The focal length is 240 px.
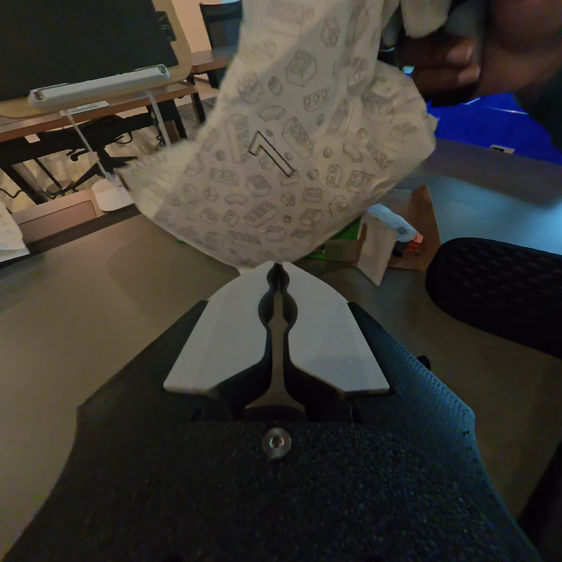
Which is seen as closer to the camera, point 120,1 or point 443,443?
point 443,443

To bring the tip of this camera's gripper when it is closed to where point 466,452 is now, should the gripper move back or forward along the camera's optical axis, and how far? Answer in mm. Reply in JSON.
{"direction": "back", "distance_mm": 92}

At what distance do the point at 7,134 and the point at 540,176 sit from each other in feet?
6.28

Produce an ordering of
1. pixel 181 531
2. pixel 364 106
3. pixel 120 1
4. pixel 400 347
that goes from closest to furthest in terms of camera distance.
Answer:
1. pixel 181 531
2. pixel 400 347
3. pixel 364 106
4. pixel 120 1

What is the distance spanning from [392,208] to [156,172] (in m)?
0.33

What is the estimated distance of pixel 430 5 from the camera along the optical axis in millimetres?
143

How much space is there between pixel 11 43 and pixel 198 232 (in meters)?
0.41

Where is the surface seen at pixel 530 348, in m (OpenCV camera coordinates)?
(0.227, 0.061, 0.214)

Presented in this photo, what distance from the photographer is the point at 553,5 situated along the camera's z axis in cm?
14.9

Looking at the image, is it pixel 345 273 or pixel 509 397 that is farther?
pixel 345 273

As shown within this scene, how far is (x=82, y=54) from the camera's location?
1.187 ft

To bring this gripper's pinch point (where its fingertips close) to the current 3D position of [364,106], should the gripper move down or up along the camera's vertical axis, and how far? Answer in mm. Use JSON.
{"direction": "up", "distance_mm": 120}

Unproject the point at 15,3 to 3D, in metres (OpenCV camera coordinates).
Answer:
(-0.358, -0.375, 0.318)

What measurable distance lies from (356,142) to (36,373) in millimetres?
375

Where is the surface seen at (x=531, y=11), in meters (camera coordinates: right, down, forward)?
(0.162, -0.175, 0.153)

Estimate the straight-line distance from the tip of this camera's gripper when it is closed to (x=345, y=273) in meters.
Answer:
0.17

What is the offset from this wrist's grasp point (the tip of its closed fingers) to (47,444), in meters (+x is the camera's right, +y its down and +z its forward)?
(-0.195, 0.147, 0.055)

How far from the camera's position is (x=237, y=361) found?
0.07 meters

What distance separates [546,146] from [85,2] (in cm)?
77.9

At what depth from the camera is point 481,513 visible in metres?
0.04

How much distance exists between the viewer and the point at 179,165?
0.20 metres

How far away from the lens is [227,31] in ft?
6.88

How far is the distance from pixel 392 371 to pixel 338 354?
1.6 centimetres

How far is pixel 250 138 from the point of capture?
0.569 ft

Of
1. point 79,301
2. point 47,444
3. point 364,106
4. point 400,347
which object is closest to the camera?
point 400,347

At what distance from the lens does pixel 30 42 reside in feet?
1.09
